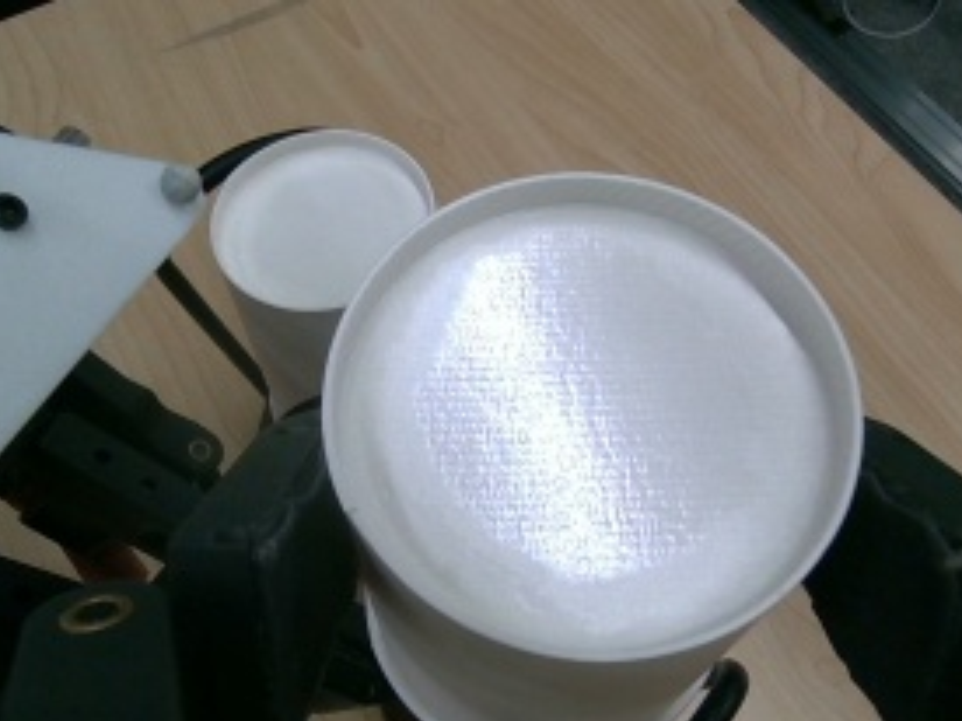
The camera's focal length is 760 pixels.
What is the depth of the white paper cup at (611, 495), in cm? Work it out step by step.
Physical size ≈ 5.3 cm
Edge pixels: (375, 273), (749, 626)
Size in pixels = sqrt((749 - 375)^2 + (626 - 273)^2) = 514 px
Depth = focal length * physical size / size in pixels = 760 * 5.3 / 514 = 7.8 cm
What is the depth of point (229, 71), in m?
0.406
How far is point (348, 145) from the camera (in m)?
0.193
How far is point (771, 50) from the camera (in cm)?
40.8
